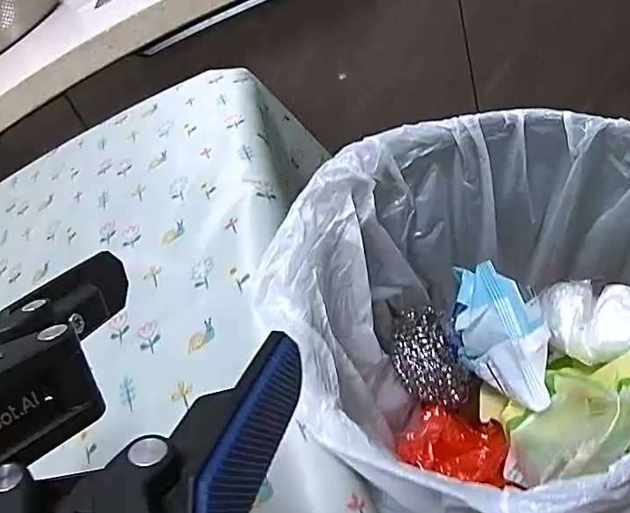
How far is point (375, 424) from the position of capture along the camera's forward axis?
0.978 feet

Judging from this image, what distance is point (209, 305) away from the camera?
1.032 feet

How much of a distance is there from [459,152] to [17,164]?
56.5cm

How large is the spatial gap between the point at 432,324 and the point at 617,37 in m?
0.686

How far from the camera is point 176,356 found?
302 mm

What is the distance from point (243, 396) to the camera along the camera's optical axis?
98mm

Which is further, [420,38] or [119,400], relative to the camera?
[420,38]

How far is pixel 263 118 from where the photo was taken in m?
0.453

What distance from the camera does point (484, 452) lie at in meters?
0.306

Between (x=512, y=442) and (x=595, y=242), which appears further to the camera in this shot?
(x=595, y=242)

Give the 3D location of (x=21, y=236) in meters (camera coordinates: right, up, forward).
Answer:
(-0.278, 0.010, 0.459)

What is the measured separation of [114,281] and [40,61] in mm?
545

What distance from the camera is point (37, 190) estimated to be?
502 millimetres

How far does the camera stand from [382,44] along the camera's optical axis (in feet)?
2.180

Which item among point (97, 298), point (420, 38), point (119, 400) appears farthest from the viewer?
point (420, 38)

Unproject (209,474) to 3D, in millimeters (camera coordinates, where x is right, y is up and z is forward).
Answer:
(-18, -33, 79)

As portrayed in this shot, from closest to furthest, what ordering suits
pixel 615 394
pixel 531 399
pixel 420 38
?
pixel 615 394 → pixel 531 399 → pixel 420 38

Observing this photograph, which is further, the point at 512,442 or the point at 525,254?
the point at 525,254

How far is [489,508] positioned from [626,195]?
0.746ft

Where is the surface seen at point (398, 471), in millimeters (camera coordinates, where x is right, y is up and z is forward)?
(28, -83, 198)

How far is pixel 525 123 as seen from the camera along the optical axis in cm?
31.9

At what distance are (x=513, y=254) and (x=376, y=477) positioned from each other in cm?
24.5

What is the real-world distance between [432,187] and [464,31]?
1.403 feet
